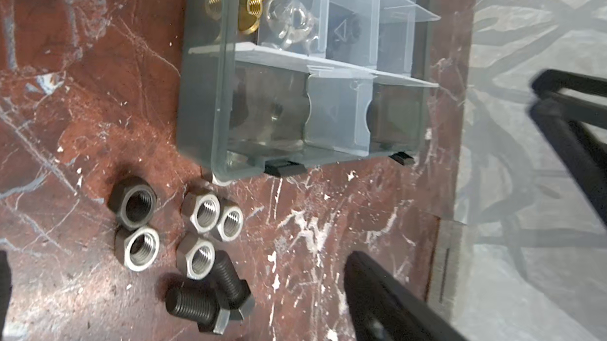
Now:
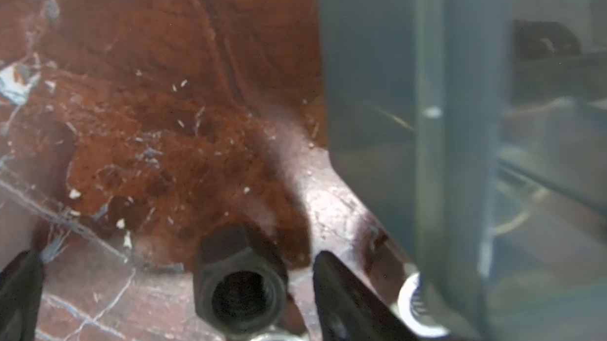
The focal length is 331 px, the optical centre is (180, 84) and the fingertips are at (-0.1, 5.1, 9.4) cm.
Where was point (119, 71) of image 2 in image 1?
[100, 90]
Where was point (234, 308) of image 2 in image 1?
[135, 211]
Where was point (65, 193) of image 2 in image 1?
[55, 148]
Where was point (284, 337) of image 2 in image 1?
[151, 231]
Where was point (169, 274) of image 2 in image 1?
[95, 204]
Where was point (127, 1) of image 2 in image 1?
[111, 60]
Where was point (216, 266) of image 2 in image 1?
[130, 188]
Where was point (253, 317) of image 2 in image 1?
[142, 218]
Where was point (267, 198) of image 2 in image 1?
[147, 166]
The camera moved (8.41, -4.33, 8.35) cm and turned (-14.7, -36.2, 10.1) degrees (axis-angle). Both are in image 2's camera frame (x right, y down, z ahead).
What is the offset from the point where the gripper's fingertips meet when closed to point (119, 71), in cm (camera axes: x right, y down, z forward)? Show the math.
In image 1: (100, 90)
Lens distortion: small
With the camera's turn undone = (100, 90) rotated by (14.7, 36.2, -10.1) degrees = (313, -6)
Disparity in x = 313 - 119 = 194 px
Pixels from centre = 313 - 180 = 133 px
Depth = (focal length · move right - pixels from centre · move ahead) / disparity = (331 · 8.41 - 133 · 8.35) / 194 = (2783.71 - 1110.55) / 194 = 1673.16 / 194 = 8.6 cm
Right of the camera = (x - centre x) · depth / focal length = (119 - 180) · 8.6 / 331 = -1.6 cm
Down from the camera = (y - centre y) · depth / focal length = (71 - 84) · 8.6 / 331 = -0.3 cm
From the fingertips = (right, down, depth) - fingertips = (-1.6, -0.3, 8.6) - (-0.1, 5.1, 9.4) = (-1.5, -5.4, -0.8) cm
Between the fingers? no
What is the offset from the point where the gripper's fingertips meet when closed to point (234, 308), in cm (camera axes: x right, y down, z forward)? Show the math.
In image 1: (135, 211)
Lens distortion: small
With the camera's turn undone = (135, 211) rotated by (14.7, 36.2, -10.1) degrees = (374, 115)
Disparity in y = 115 - 308 = -193 px
Pixels from centre = 115 - 84 = 31 px
Depth = (focal length · move down - pixels from centre · move ahead) / disparity = (331 · (-4.33) - 31 · 8.35) / (-193) = (-1433.23 - 258.85) / (-193) = -1692.08 / (-193) = 8.8 cm
Right of the camera ≈ 1.4 cm
Down from the camera ≈ 5.6 cm
From the fingertips = (right, down, depth) - fingertips = (1.4, 5.6, 8.8) - (-0.1, 5.1, 9.4) = (1.5, 0.5, -0.6) cm
Between the fingers? yes
